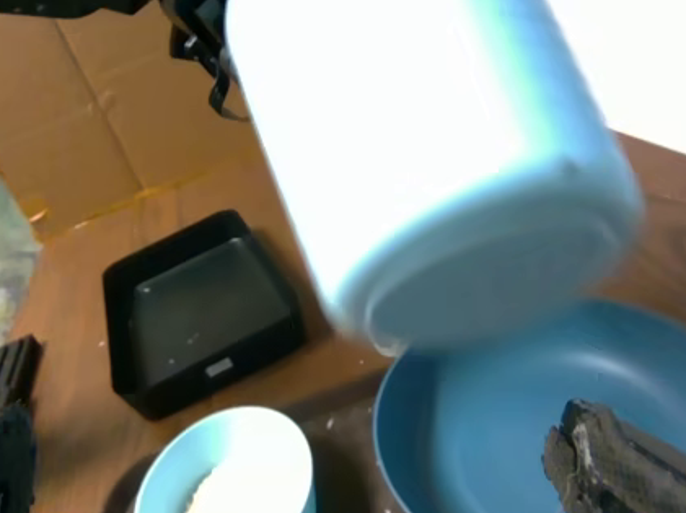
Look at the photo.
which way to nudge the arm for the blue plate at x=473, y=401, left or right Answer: right
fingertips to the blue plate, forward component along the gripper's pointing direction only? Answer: That'd be 8.9 in.
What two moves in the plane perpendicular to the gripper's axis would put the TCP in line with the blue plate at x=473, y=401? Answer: Shift 5.2 in right and 7.0 in down.
